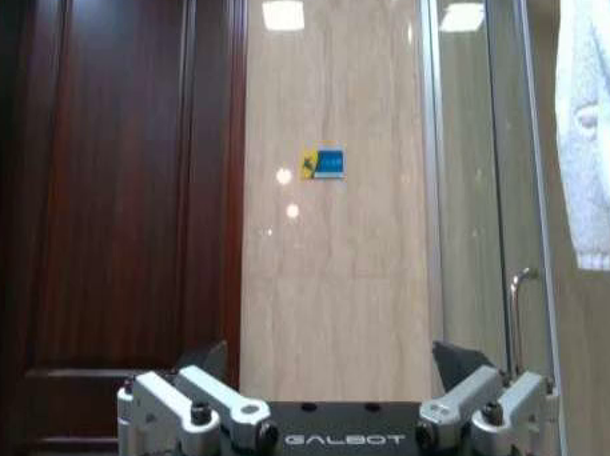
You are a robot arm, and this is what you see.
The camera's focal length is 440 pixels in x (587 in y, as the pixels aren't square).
the spot at (211, 276) distance from lens: 1.25 m
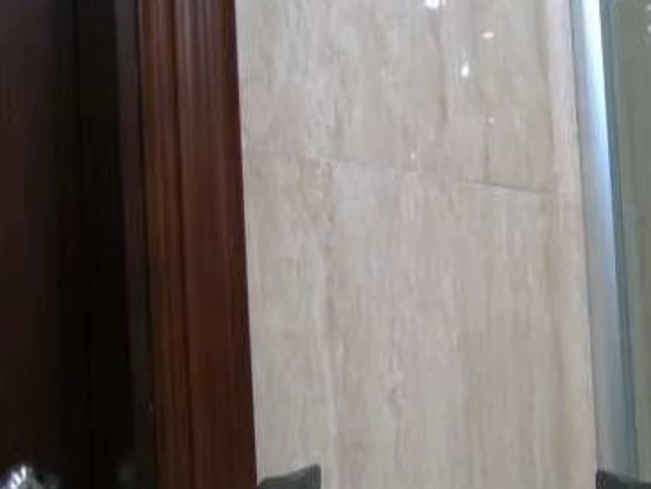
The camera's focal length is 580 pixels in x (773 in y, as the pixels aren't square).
the spot at (461, 484) distance from lens: 0.55 m
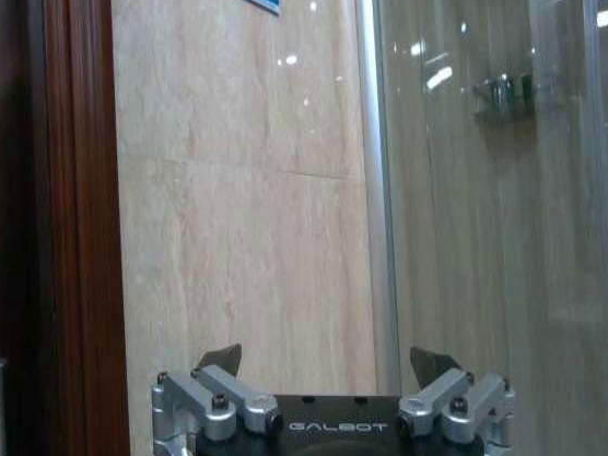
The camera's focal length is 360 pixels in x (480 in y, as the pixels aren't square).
the spot at (0, 172) distance from lens: 0.43 m
